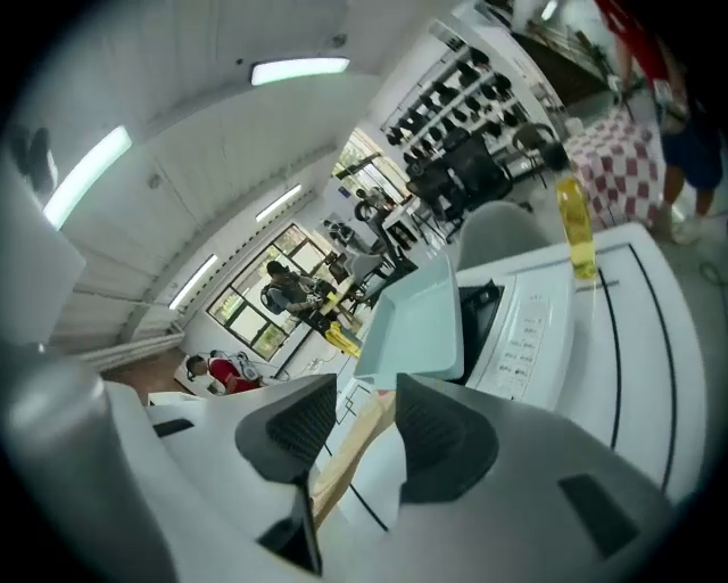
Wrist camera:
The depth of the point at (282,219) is 4.177 m.
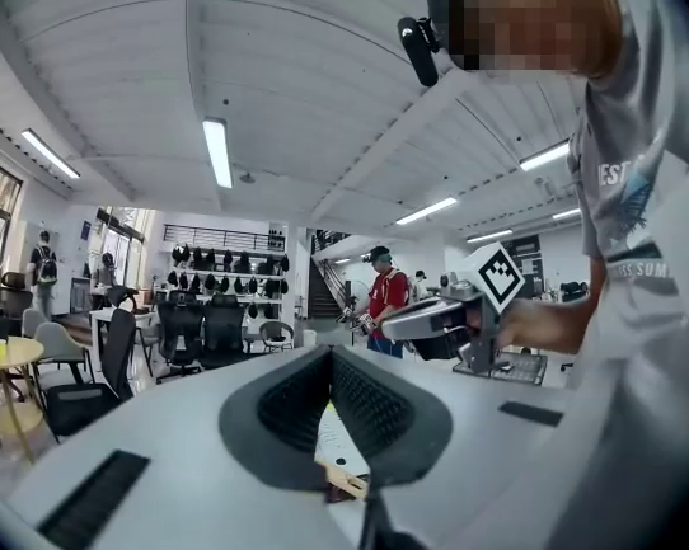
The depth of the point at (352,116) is 1.529 m.
